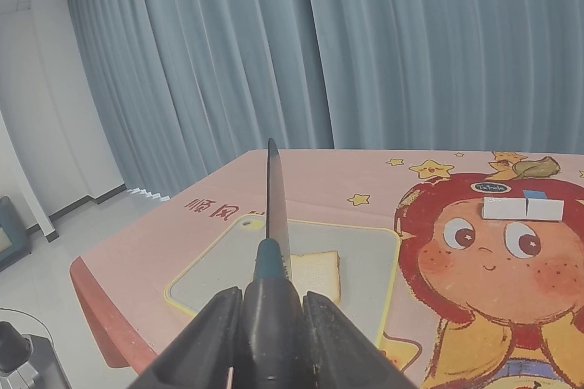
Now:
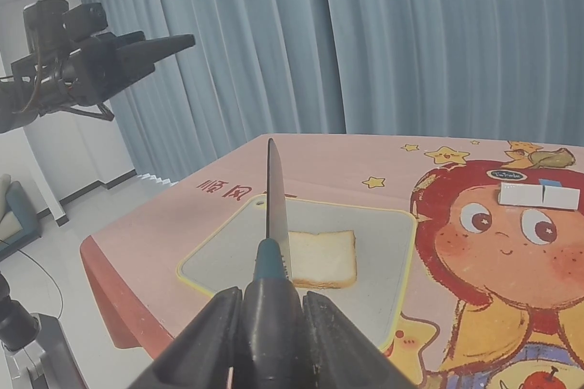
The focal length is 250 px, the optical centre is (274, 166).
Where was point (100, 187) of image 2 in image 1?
[90, 202]
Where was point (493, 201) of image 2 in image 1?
[477, 216]
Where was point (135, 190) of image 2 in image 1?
[125, 205]
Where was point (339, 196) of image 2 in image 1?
[324, 215]
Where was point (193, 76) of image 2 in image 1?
[181, 89]
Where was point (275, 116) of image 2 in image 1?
[264, 131]
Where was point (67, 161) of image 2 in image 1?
[55, 175]
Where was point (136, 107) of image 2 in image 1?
[124, 120]
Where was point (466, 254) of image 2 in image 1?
[449, 271]
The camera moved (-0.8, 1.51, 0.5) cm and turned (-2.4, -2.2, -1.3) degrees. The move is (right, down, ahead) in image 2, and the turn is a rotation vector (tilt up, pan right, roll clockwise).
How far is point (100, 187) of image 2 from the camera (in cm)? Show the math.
In image 1: (90, 202)
Lens distortion: too large to triangulate
Depth by eye ≈ 312.1 cm
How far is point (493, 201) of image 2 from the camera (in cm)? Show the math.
In image 1: (477, 216)
Lens distortion: too large to triangulate
Depth by eye ≈ 26.4 cm
